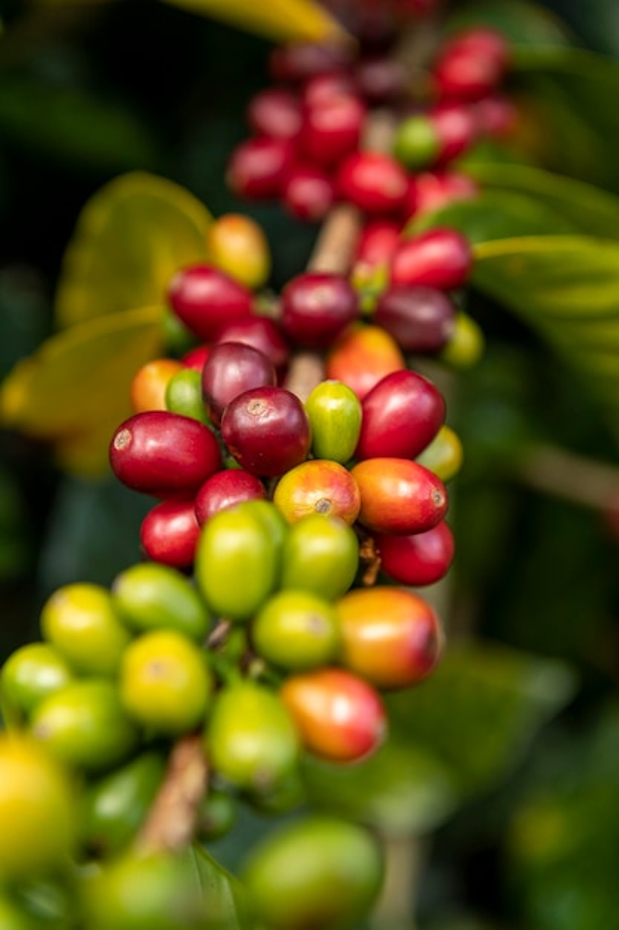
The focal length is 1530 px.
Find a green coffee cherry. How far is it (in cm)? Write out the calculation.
Location: (313, 875)
Edge pixels: (247, 893), (380, 859)
Size in pixels = sqrt((380 - 247)^2 + (893 - 859)^2) = 137 px
Physical size ≈ 1.5 cm
Distance = focal length * physical size / size in pixels = 1530 * 1.5 / 137 = 16.8 cm
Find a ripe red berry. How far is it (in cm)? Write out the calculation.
Location: (208, 299)
Edge pixels: (168, 290), (251, 308)
Size in pixels = sqrt((251 - 168)^2 + (308 - 290)^2) = 85 px
Physical size ≈ 1.3 cm
Distance = focal length * physical size / size in pixels = 1530 * 1.3 / 85 = 23.4 cm
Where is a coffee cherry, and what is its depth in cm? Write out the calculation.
Location: (238, 562)
Edge pixels: (233, 620), (242, 504)
Size in pixels = sqrt((242 - 233)^2 + (620 - 504)^2) = 116 px
Physical size ≈ 1.4 cm
Distance = focal length * physical size / size in pixels = 1530 * 1.4 / 116 = 18.5 cm
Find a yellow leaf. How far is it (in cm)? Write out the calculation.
Location: (129, 247)
Edge pixels: (57, 318), (186, 190)
Size in pixels = sqrt((186 - 57)^2 + (318 - 190)^2) = 182 px
Physical size ≈ 3.5 cm
Distance = focal length * physical size / size in pixels = 1530 * 3.5 / 182 = 29.4 cm
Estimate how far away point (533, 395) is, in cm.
40.2
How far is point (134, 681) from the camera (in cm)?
17.6
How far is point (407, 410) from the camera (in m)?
0.205
